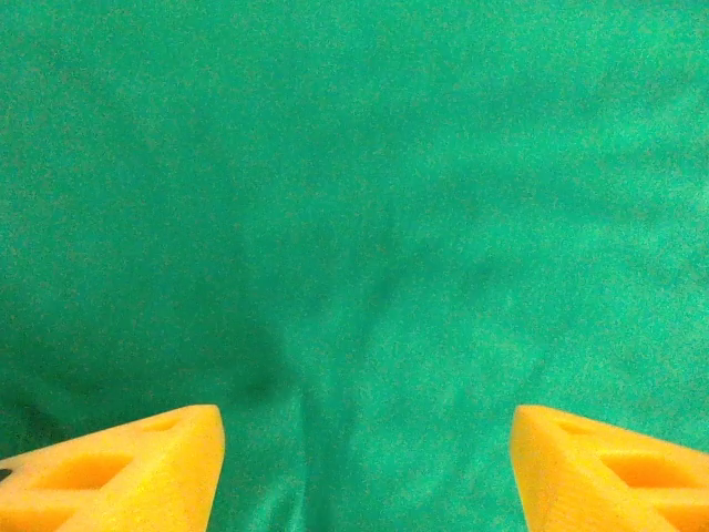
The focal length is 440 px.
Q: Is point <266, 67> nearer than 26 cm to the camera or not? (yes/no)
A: yes
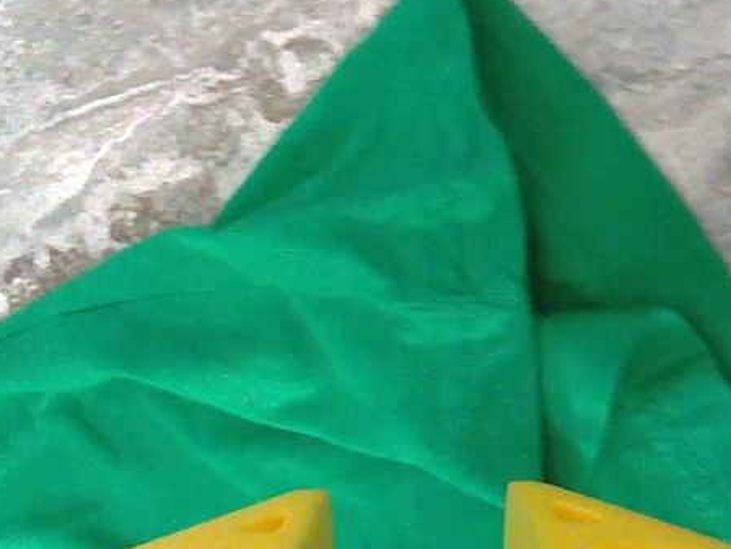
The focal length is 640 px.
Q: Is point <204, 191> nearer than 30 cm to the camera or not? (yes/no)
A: yes
